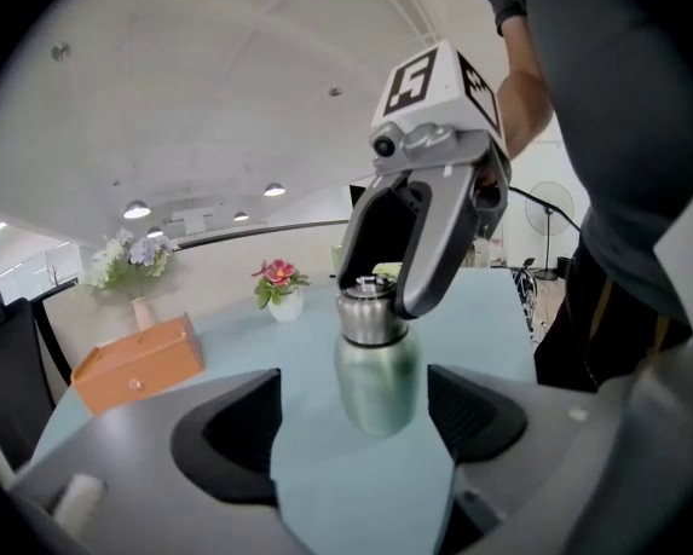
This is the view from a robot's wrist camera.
the spot at (512,304) vs the steel travel cup at pixel (379,379) farther ... the spot at (512,304)
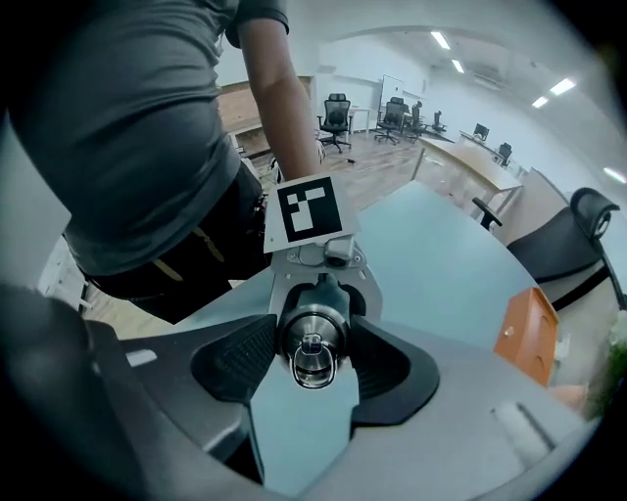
the lid at pixel (312,337) vs the spot at (347,245) farther ... the spot at (347,245)
